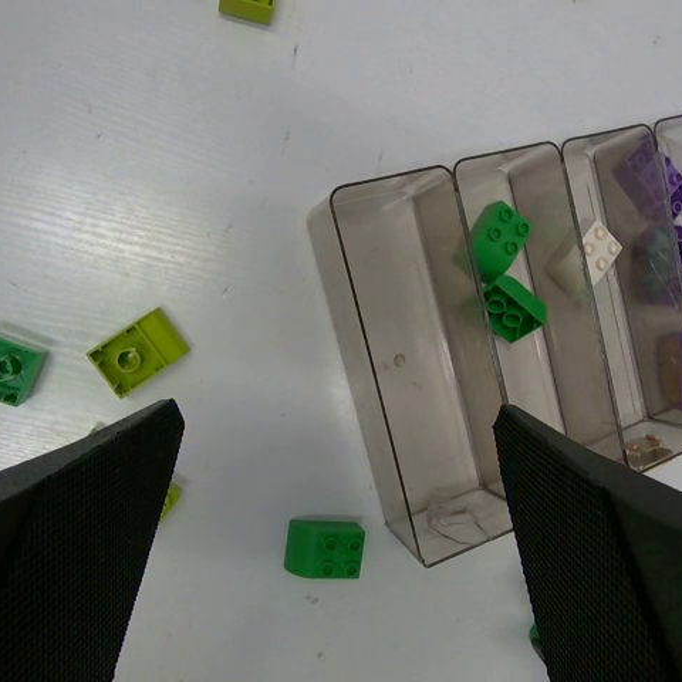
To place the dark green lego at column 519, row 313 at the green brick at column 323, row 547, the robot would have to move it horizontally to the left in the image.
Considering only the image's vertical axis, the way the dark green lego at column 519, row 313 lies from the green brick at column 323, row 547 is up.
